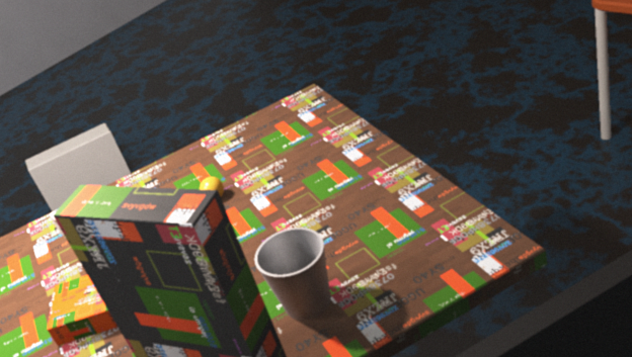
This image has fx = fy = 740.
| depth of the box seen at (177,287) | 30.9 in |
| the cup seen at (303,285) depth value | 36.1 in |
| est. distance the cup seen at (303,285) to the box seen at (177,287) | 7.4 in |
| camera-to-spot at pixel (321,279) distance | 36.8 in |
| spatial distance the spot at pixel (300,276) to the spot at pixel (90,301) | 13.4 in |
